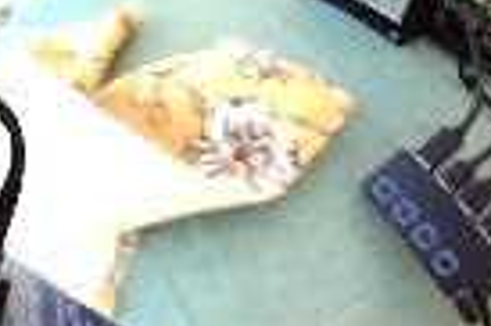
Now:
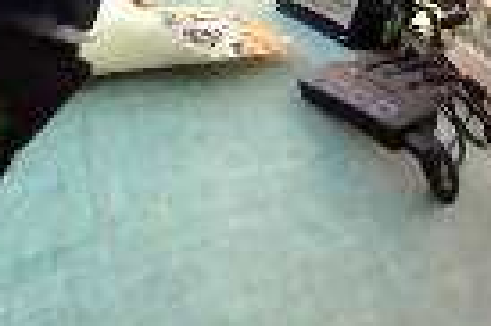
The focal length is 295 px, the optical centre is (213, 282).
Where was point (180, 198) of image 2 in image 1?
out of view
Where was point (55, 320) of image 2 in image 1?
out of view
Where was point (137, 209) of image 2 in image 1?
out of view
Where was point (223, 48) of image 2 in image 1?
[281, 165]
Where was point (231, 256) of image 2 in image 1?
out of view
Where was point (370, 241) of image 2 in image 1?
out of view
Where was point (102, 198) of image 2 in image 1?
out of view
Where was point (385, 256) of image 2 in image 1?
out of view
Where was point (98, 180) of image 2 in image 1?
out of view
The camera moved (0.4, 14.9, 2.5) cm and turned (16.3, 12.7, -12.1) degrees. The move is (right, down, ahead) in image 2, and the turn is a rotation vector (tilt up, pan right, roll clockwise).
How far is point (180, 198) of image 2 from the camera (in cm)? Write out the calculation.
Same point in image 1: out of view, so can't triangulate
Depth by eye ~ 14.0 cm
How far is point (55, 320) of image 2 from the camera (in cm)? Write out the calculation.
Same point in image 1: out of view, so can't triangulate
Depth by eye ~ 11.4 cm
